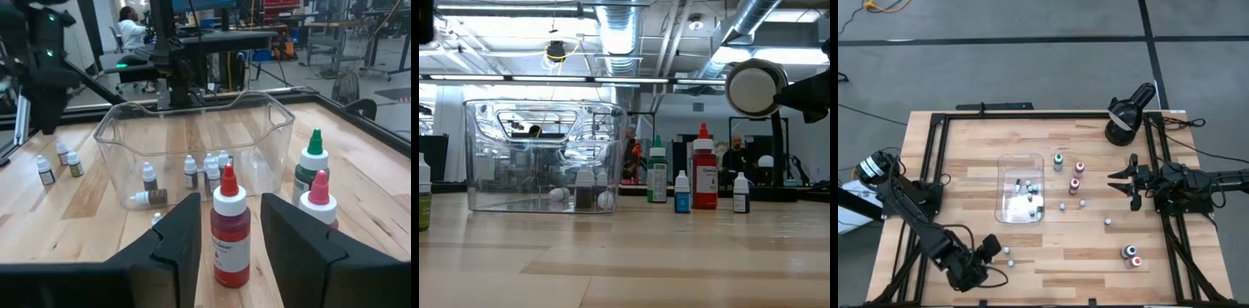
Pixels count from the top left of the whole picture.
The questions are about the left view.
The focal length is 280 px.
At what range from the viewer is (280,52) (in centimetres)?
364.7

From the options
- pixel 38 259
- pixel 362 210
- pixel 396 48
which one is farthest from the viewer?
pixel 396 48

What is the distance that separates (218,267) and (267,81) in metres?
3.139

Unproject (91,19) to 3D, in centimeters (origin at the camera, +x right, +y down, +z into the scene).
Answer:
(-151.9, -179.2, 366.2)

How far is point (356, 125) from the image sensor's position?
588 mm

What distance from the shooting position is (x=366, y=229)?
31.7 centimetres

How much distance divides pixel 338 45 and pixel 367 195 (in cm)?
368.5

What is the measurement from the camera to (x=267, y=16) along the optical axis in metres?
3.485

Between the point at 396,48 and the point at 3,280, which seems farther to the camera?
the point at 396,48

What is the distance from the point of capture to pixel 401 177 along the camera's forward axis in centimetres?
40.8

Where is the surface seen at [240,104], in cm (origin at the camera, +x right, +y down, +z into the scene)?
(5.3, -7.7, 42.8)

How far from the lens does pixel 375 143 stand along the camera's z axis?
512mm

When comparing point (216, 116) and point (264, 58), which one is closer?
point (216, 116)

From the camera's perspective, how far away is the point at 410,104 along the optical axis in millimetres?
2867

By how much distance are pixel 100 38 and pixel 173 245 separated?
431.3 centimetres

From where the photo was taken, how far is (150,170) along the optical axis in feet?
1.054

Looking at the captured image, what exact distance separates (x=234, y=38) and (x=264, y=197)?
42.68 inches
